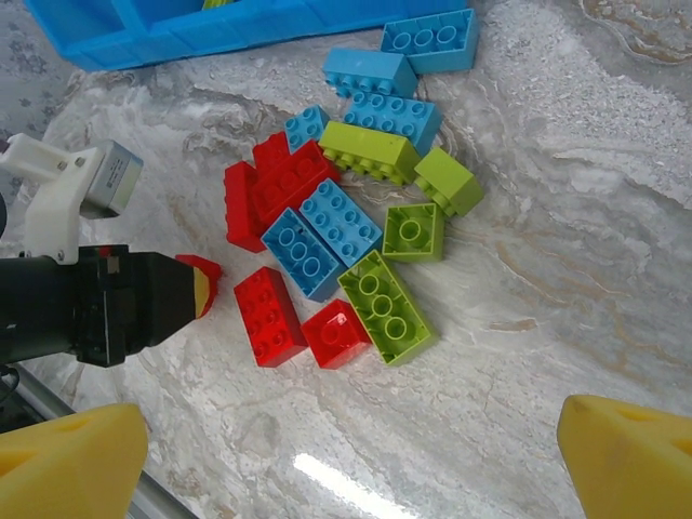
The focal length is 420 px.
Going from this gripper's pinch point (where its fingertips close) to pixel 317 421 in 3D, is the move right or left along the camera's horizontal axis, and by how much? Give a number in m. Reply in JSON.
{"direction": "left", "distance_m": 0.021}

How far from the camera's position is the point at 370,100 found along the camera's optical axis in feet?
0.98

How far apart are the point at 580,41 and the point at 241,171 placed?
24.3 cm

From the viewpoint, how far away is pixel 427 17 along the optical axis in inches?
11.26

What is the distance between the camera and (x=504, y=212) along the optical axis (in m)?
0.25

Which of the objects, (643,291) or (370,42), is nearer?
(643,291)

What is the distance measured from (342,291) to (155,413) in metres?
0.19

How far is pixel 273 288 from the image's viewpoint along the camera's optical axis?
29.6 cm

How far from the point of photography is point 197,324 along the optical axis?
345 mm

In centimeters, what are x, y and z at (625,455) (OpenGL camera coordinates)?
(4.9, -3.4, -7.3)

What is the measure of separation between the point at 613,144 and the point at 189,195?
0.34 meters

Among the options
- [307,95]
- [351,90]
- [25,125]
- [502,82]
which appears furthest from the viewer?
[25,125]

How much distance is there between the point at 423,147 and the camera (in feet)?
0.92

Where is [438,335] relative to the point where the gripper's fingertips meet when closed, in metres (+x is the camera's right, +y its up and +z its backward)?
(0.053, -0.010, -0.157)

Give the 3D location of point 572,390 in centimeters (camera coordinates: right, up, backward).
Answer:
(11.4, -6.6, -21.2)

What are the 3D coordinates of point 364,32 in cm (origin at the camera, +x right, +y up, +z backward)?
(1.4, 18.5, -34.2)

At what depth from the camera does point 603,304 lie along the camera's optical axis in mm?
215

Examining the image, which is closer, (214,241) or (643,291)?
(643,291)

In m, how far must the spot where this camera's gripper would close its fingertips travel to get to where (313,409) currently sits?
0.20

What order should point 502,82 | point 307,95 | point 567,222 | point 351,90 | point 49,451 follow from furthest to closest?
point 307,95 > point 351,90 > point 502,82 > point 567,222 > point 49,451

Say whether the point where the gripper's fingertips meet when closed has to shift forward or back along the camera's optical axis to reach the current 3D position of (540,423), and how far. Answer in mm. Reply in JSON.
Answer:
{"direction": "forward", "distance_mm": 122}

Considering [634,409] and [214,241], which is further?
[214,241]

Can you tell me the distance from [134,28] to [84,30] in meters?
0.14

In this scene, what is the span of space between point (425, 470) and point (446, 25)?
0.28 meters

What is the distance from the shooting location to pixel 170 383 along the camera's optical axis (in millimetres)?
342

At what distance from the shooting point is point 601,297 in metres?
0.22

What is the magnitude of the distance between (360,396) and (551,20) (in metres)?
0.27
